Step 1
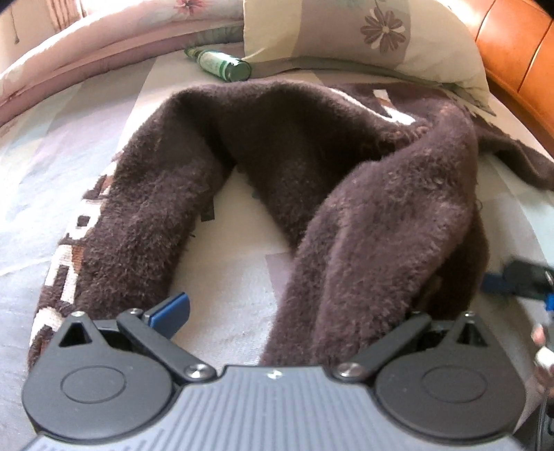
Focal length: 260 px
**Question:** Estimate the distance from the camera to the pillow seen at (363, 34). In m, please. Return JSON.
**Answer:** {"value_m": 0.389}

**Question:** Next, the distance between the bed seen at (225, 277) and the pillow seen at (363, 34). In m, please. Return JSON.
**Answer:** {"value_m": 0.509}

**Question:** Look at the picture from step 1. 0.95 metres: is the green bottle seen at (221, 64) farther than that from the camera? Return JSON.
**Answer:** {"value": false}

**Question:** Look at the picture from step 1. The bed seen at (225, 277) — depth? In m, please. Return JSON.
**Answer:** {"value_m": 0.216}

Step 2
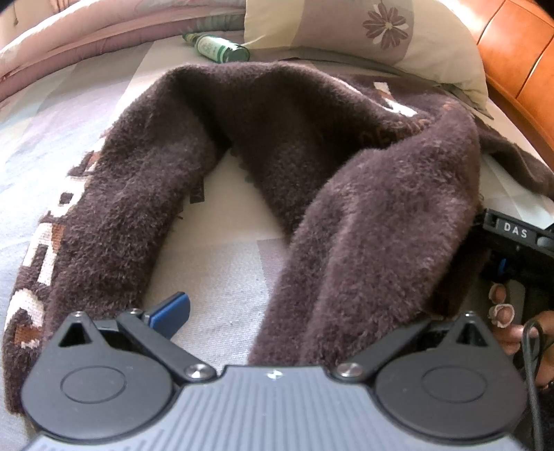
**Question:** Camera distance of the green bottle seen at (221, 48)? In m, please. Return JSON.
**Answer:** {"value_m": 0.368}

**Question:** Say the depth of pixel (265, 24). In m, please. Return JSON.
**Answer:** {"value_m": 0.367}

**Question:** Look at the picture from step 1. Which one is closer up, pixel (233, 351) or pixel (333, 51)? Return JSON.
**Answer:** {"value": "pixel (233, 351)"}

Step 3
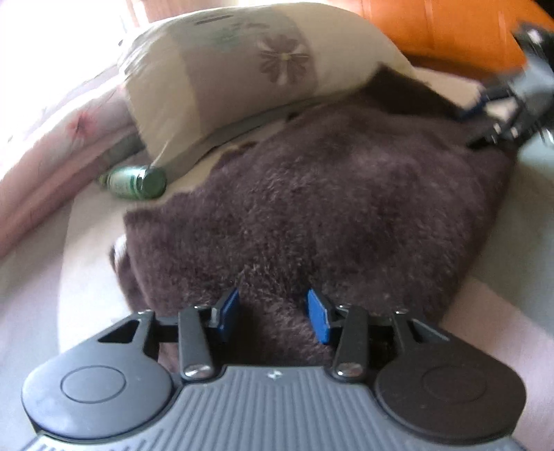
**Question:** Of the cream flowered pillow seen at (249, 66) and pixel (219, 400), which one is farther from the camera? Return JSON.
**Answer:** {"value": "cream flowered pillow seen at (249, 66)"}

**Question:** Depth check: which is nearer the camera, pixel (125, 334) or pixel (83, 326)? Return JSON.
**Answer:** {"value": "pixel (125, 334)"}

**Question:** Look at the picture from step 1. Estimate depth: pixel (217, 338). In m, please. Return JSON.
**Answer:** {"value_m": 0.187}

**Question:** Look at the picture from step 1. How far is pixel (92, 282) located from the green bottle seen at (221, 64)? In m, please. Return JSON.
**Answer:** {"value_m": 0.412}

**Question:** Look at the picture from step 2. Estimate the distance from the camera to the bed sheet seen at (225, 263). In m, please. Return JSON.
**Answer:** {"value_m": 0.200}

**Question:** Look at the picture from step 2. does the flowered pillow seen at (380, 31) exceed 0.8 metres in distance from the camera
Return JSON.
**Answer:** {"value": false}

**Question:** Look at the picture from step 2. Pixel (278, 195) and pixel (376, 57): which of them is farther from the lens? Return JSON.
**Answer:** {"value": "pixel (376, 57)"}

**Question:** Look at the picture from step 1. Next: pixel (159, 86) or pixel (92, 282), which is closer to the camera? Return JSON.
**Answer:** {"value": "pixel (92, 282)"}

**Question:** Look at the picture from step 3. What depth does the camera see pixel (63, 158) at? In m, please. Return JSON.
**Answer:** {"value_m": 0.408}

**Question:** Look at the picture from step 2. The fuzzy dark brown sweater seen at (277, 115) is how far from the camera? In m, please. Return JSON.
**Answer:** {"value_m": 0.227}

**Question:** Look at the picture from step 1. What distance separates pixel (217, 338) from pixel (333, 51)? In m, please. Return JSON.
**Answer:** {"value_m": 0.516}

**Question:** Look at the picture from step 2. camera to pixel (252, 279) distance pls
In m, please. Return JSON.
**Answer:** {"value_m": 0.196}

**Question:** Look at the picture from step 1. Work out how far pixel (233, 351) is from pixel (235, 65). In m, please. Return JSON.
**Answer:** {"value_m": 0.427}

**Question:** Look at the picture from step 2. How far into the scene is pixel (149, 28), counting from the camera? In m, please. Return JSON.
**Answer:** {"value_m": 0.445}

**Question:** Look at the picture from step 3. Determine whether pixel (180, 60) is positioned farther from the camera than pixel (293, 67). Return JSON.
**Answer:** {"value": false}

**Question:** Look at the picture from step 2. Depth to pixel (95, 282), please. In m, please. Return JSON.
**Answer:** {"value_m": 0.152}

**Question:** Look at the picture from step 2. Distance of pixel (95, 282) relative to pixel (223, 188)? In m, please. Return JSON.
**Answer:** {"value_m": 0.142}

